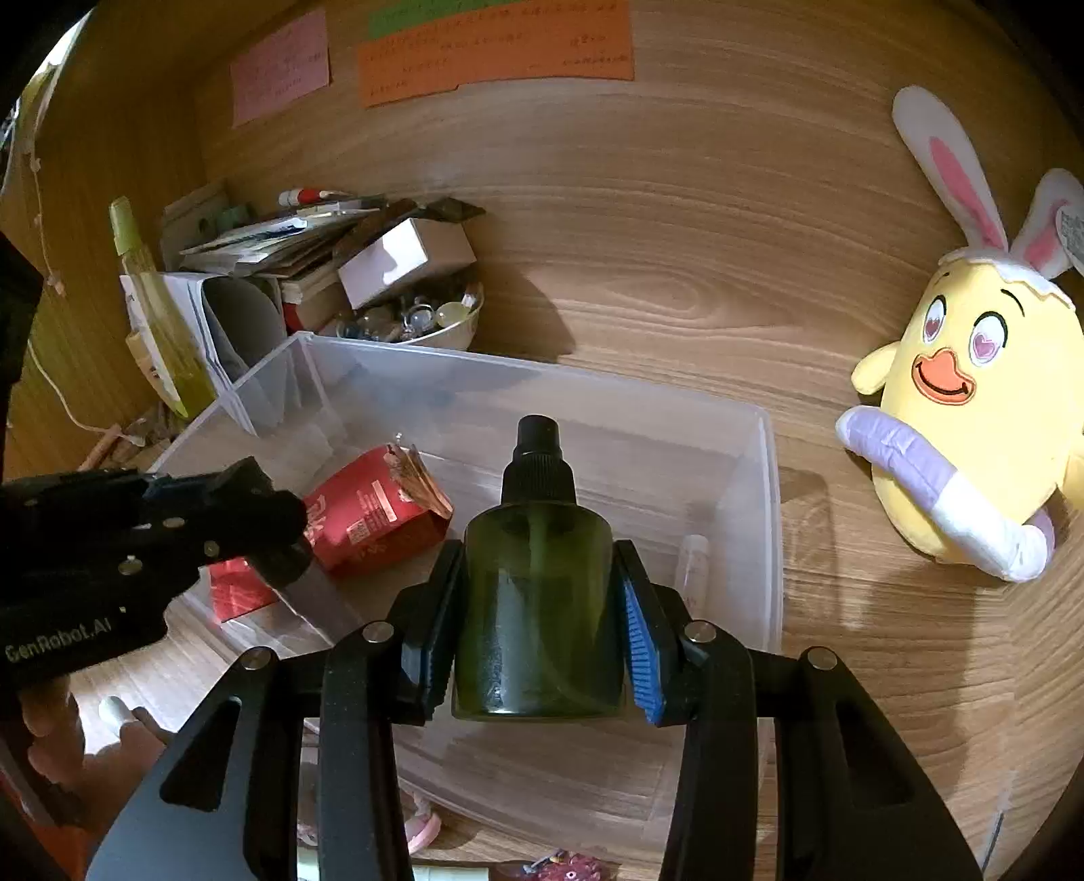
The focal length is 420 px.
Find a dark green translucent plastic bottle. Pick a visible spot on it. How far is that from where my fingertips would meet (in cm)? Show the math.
Where the fingertips would meet: at (537, 565), depth ≈ 12.9 cm
Dark green translucent plastic bottle: at (540, 644), depth ≈ 8.0 cm
Ahead = object depth - fingertip depth = 8.0 - 12.9 = -4.9 cm
Right of the fingertips ≈ 0.0 cm
Down from the fingertips ≈ 0.4 cm
Total distance = sqrt(ahead^2 + right^2 + down^2) = sqrt((-4.9)^2 + 0.0^2 + 0.4^2) = 4.9 cm
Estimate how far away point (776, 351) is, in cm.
26.2
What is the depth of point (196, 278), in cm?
18.4
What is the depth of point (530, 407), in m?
0.194
